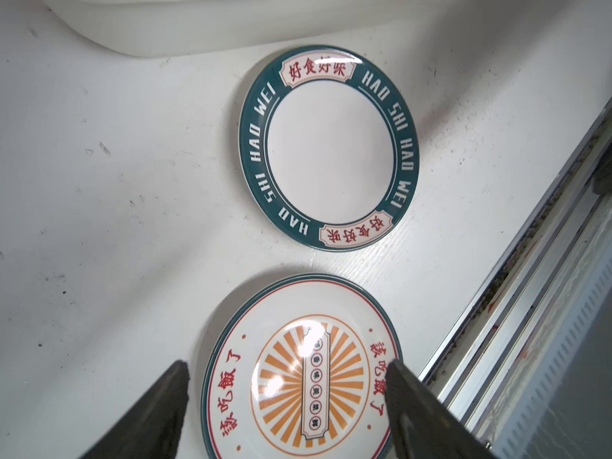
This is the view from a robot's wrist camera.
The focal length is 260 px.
Q1. How far does the camera sit from the plate at pixel (327, 131)? Answer in a sentence.
A1. The depth is 24.9 cm.

Q2. How big is the sideways gap from the hand to the plate at pixel (327, 131), and which way? Tell me briefly.
A2. About 4.3 cm to the right, I think.

Q3. How much up or down, in gripper terms, separates the jaws' aim from the plate at pixel (327, 131)? Answer in a sentence.
A3. It's 5.0 cm up.

